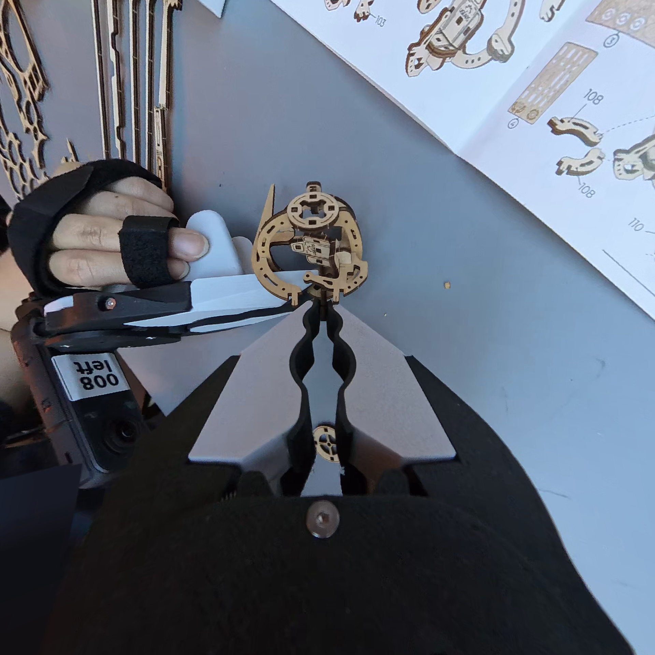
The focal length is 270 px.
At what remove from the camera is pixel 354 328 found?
110 mm

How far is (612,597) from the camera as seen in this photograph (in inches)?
5.52

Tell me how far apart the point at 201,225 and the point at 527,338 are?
0.176 meters

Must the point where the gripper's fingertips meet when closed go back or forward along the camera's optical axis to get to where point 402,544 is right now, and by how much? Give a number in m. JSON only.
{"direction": "back", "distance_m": 0.106}

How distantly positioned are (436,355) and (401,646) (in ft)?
0.424

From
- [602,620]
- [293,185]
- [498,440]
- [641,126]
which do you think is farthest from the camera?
[293,185]

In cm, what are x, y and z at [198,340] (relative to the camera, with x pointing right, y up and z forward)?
(-11.7, -1.2, 25.0)

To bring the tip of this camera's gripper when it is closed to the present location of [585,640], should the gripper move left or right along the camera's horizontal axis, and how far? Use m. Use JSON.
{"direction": "right", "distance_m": 0.039}

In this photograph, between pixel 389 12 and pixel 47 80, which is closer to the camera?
pixel 389 12

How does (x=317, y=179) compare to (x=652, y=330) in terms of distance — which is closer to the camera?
(x=652, y=330)

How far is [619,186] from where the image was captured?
0.098 metres

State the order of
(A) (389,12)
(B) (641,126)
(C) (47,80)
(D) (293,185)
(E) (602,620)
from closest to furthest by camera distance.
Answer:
(E) (602,620) → (B) (641,126) → (A) (389,12) → (D) (293,185) → (C) (47,80)

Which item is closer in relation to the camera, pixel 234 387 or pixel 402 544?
pixel 402 544

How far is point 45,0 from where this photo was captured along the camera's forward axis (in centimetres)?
23.2

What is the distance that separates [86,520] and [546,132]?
1.336 feet

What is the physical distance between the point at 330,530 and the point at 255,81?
0.219m

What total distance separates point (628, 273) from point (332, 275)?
0.386 ft

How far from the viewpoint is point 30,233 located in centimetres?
13.4

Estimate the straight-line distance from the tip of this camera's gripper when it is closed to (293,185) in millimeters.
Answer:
78

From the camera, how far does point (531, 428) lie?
0.139m

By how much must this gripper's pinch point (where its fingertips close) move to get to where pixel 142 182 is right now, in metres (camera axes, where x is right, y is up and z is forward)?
(-0.110, 0.075, 0.012)

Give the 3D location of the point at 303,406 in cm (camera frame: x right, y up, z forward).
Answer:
(-0.7, -2.2, 7.7)

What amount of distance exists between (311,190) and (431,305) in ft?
0.277

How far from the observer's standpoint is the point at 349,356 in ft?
0.317

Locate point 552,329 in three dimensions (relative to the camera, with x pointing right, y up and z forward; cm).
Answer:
(10.3, -0.1, 12.5)

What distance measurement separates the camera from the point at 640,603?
0.135 metres

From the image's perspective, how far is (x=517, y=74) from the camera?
10.8 centimetres
